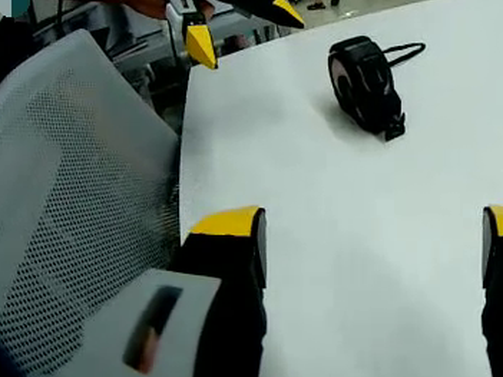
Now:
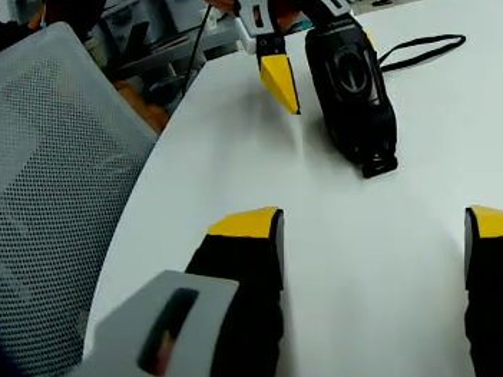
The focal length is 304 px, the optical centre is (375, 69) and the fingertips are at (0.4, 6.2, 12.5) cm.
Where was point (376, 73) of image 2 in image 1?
[389, 74]
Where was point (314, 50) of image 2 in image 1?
[346, 59]
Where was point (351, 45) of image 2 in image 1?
[373, 55]
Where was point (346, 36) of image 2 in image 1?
[368, 49]
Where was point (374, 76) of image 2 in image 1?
[388, 76]
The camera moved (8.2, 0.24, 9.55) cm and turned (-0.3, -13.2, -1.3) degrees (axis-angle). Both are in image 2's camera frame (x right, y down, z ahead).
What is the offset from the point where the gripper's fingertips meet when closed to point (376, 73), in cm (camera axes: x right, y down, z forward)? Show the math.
In image 1: (389, 74)
Lens distortion: small
Corrected for the turn = (389, 74) rotated by (0.3, 13.2, 1.3) degrees = (461, 74)
Disparity in x = 461 - 376 = 85 px
Pixels from centre = 461 - 375 = 86 px
Depth = (focal length × move right - pixels from centre × move ahead) / disparity = (304 × 8.2 - 86 × 9.55) / 85 = (2492.8 - 821.3) / 85 = 1671.5 / 85 = 19.7 cm
Right of the camera = (x - centre x) × depth / focal length = (376 - 375) × 19.7 / 304 = 0.1 cm
Down from the camera = (y - centre y) × depth / focal length = (73 - 69) × 19.7 / 304 = 0.3 cm
Offset = (right, down, depth) - fingertips = (0.1, 0.3, 19.7) - (0.4, 6.2, 12.5) = (-0.3, -5.9, 7.2) cm
Between the fingers? no
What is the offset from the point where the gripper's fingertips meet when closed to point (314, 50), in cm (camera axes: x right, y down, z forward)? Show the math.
In image 1: (346, 59)
Lens distortion: small
Corrected for the turn = (346, 59) rotated by (0.3, 13.2, 1.3) degrees = (417, 57)
Disparity in x = 417 - 314 = 103 px
Pixels from centre = 417 - 375 = 42 px
Depth = (focal length × move right - pixels from centre × move ahead) / disparity = (304 × 8.2 - 42 × 9.55) / 103 = (2492.8 - 401.1) / 103 = 2091.7 / 103 = 20.3 cm
Right of the camera = (x - centre x) × depth / focal length = (314 - 375) × 20.3 / 304 = -4.1 cm
Down from the camera = (y - centre y) × depth / focal length = (50 - 69) × 20.3 / 304 = -1.3 cm
Offset = (right, down, depth) - fingertips = (-4.1, -1.3, 20.3) - (0.4, 6.2, 12.5) = (-4.5, -7.5, 7.8) cm
Between the fingers? no
